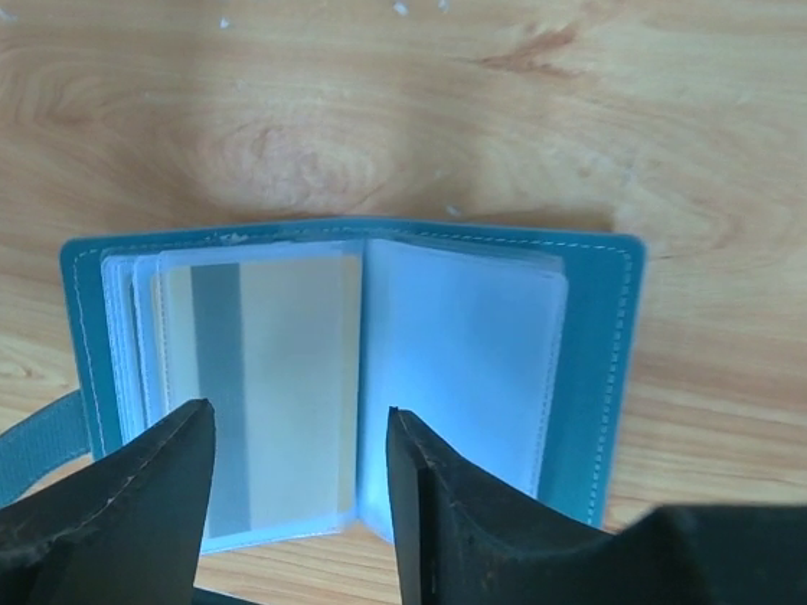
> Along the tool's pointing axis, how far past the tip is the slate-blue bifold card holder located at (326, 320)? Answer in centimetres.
4 centimetres
